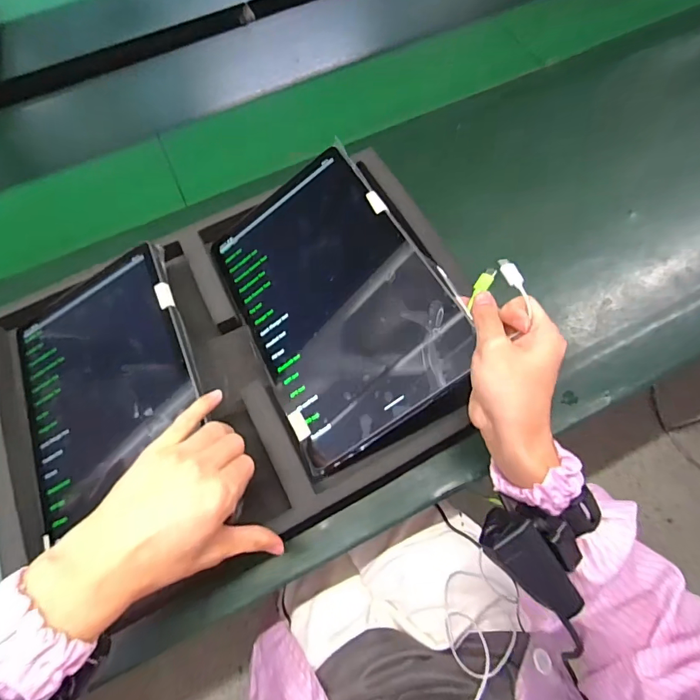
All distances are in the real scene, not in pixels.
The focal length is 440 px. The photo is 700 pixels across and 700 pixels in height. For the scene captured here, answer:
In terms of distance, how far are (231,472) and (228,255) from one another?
8.97 inches

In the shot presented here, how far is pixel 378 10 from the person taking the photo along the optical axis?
60.1cm

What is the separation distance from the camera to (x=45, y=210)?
48.9 centimetres

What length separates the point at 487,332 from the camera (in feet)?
1.008

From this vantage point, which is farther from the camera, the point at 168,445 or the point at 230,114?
the point at 230,114

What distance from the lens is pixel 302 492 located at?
1.152 ft

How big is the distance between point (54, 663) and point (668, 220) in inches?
23.73

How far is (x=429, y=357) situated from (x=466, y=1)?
613 mm

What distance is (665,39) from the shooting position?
538mm

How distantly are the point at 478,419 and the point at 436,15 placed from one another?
2.006 feet

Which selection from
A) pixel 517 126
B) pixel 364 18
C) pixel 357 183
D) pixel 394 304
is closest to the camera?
pixel 394 304

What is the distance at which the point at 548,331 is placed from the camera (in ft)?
1.000

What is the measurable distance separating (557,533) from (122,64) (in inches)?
30.41

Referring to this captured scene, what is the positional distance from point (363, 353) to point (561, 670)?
0.372m

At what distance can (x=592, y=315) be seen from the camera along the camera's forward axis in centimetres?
42.6

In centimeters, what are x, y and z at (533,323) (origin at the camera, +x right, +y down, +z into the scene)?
(12.9, -2.0, 30.9)

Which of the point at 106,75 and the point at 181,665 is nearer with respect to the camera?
the point at 106,75

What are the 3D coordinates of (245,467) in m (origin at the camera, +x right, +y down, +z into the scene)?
(-0.073, 0.080, 0.311)

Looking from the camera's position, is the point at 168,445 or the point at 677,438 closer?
the point at 168,445

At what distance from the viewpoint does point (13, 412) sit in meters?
0.389

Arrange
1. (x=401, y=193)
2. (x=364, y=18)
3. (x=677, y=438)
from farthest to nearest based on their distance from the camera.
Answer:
(x=677, y=438)
(x=364, y=18)
(x=401, y=193)

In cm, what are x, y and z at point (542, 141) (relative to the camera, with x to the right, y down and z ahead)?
(22.8, -24.9, 50.0)

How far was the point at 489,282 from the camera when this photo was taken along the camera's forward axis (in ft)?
1.131
